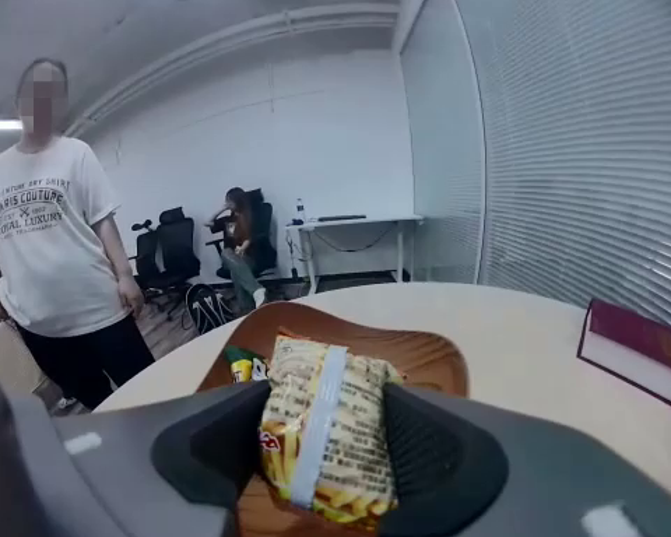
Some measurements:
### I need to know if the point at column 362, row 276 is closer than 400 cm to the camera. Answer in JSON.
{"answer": true}

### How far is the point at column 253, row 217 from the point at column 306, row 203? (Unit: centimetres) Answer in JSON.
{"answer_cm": 57.2}

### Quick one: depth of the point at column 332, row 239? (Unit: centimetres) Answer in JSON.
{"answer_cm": 215.8}

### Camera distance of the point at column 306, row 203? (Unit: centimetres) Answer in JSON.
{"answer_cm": 218.8}

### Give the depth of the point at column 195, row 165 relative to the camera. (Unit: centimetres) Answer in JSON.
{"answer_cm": 213.3}

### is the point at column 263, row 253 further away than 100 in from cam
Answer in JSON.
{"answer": false}

